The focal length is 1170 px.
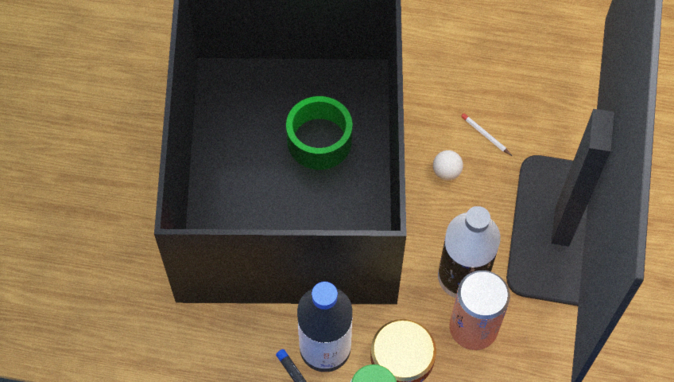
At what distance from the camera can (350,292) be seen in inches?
61.12

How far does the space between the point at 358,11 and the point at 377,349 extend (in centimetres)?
47.9

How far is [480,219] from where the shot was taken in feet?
4.74

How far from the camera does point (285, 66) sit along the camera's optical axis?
5.774ft

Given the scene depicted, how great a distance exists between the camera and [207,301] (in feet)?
5.19

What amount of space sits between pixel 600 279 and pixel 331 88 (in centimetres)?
58.4

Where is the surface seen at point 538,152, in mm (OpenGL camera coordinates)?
(292, 56, -1698)

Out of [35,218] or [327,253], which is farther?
[35,218]

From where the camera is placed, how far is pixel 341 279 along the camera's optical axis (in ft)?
4.97

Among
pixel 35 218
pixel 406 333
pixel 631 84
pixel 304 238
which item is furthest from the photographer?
pixel 35 218

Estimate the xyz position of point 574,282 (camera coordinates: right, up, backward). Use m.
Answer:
(0.322, -0.125, -1.595)

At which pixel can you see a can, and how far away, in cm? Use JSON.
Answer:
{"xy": [478, 309], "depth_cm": 145.7}

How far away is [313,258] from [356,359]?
181 mm

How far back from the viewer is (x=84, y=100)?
173.5 centimetres

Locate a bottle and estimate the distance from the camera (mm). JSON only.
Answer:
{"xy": [324, 327], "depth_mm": 1419}

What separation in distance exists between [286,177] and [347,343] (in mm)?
292

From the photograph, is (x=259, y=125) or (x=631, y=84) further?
(x=259, y=125)

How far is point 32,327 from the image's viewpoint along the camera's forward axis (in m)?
1.57

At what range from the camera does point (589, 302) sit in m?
1.36
